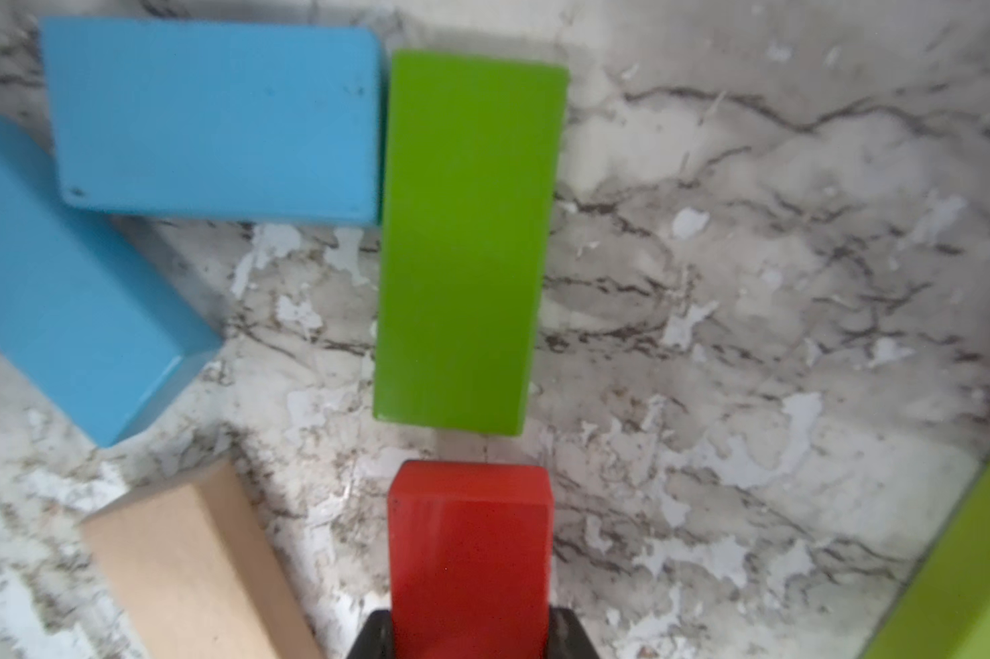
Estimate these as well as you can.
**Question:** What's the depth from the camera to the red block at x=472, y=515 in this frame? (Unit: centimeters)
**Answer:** Estimated at 7.9cm.

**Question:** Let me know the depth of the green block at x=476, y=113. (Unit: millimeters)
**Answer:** Approximately 75mm.

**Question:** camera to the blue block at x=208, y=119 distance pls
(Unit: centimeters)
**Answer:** I'd say 7.7cm.

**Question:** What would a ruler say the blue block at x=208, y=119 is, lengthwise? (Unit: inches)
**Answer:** Around 2.3in long.

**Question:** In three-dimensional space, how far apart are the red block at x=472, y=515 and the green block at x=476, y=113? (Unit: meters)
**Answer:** My estimate is 0.063m.

